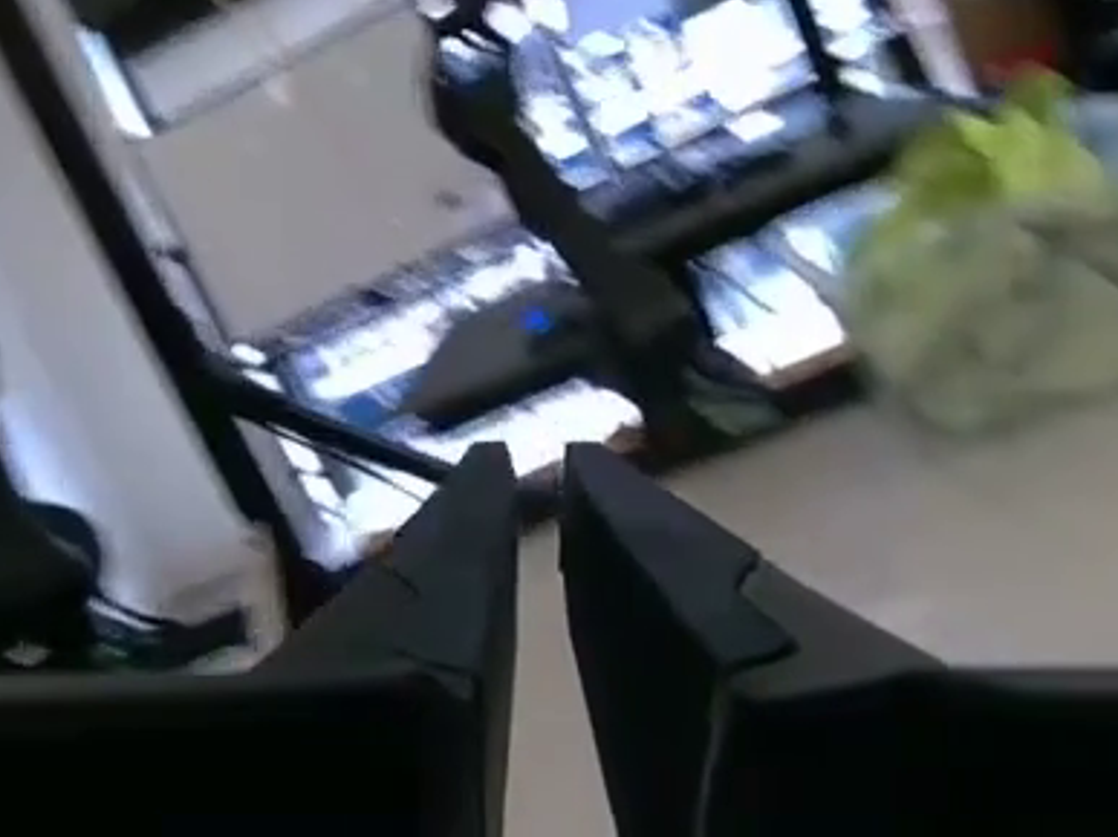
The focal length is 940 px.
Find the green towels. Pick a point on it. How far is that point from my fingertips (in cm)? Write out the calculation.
Where the fingertips would meet: pixel (548, 477), depth: about 10.9 cm
Green towels: pixel (1032, 258), depth: about 58.4 cm
Forward = object depth - fingertip depth = 58.4 - 10.9 = 47.5 cm
Right of the fingertips: about 34.9 cm
Down from the fingertips: about -5.6 cm
Straight-line distance = sqrt(forward^2 + right^2 + down^2) = sqrt(47.5^2 + 34.9^2 + (-5.6)^2) = 59.2 cm
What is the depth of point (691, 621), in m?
0.07
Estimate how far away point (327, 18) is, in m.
3.75
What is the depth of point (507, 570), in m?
0.08
